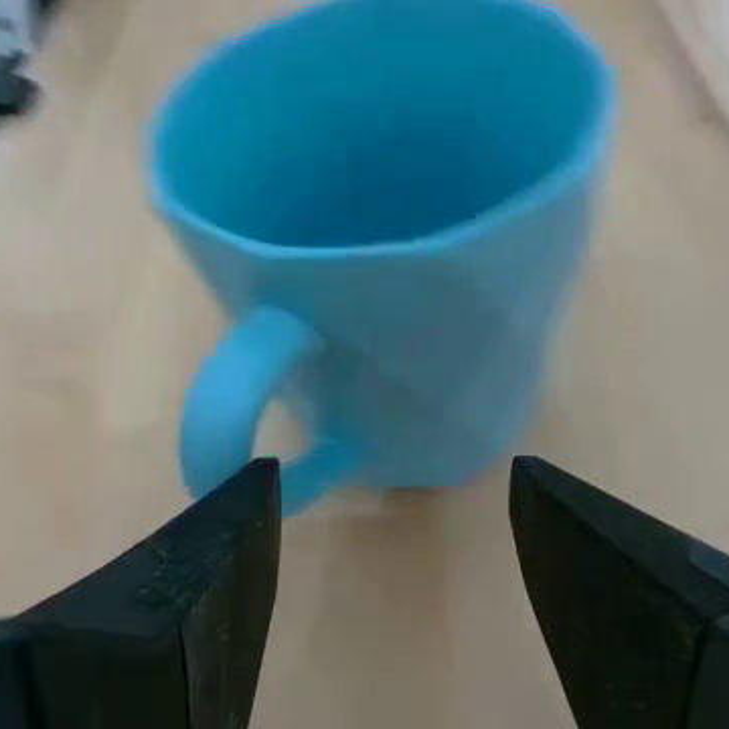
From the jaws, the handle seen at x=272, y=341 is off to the left as seen in the photo.
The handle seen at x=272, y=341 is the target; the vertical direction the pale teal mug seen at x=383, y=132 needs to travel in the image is down.
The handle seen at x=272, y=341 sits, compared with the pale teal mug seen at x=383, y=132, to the left in the photo.
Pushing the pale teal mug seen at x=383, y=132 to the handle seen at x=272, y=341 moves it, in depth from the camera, closer
